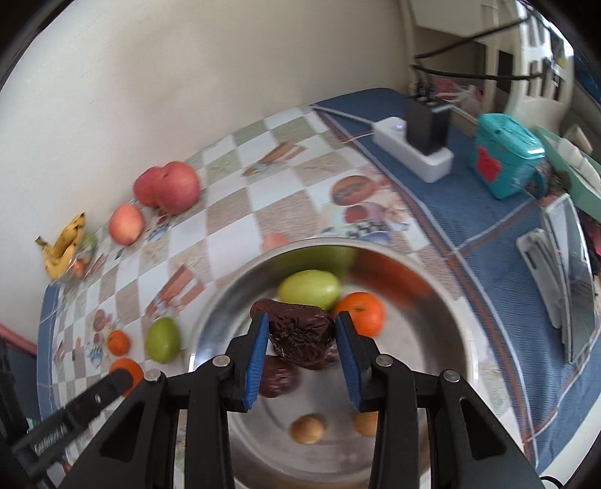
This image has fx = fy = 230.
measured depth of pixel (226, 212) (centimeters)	27.2
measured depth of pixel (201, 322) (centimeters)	18.4
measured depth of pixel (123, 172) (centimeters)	35.7
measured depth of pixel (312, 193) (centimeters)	24.6
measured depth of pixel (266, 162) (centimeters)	31.9
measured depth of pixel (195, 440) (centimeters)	4.2
